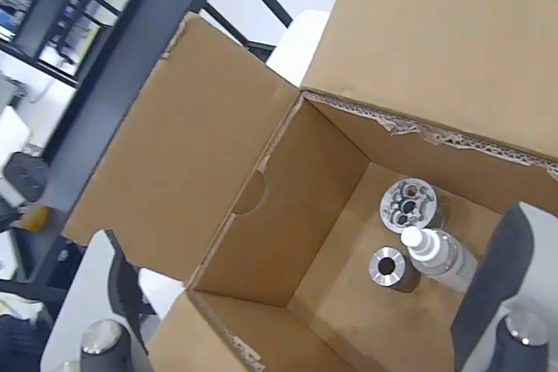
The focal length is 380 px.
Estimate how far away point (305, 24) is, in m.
0.681
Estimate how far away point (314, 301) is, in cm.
46.2
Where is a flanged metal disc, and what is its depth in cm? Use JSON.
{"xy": [409, 204], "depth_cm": 38.4}
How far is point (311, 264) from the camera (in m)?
0.483
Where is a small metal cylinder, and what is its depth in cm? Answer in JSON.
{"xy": [389, 268], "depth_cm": 38.9}
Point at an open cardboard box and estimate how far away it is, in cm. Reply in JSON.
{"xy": [540, 50], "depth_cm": 23.4}
